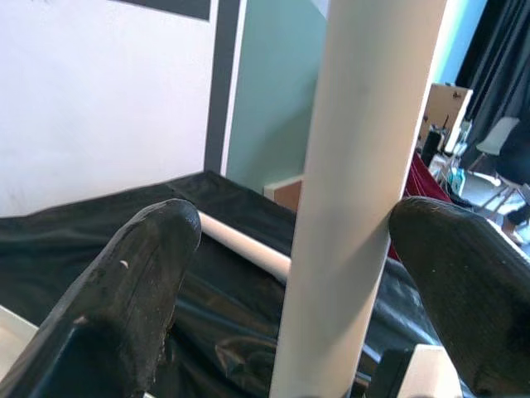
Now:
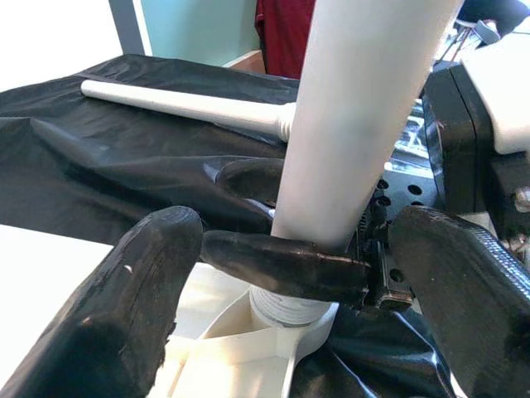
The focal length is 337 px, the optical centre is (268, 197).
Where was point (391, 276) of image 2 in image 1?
out of view
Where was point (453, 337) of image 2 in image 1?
on the gripper
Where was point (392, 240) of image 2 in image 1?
on the gripper
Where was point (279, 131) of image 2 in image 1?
hidden
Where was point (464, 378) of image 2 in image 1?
on the gripper
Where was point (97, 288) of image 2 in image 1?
on the gripper
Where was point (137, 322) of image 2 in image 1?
on the gripper
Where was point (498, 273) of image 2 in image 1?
on the gripper
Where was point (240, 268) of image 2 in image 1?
out of view
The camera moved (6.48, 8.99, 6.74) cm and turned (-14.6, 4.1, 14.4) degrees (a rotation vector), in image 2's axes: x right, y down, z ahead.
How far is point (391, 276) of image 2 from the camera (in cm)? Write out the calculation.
Match in image 1: out of view, so can't triangulate
Depth: about 13.2 cm
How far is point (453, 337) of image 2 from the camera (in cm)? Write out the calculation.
Match in image 1: it moves with the camera, so can't triangulate
Depth: about 7.3 cm
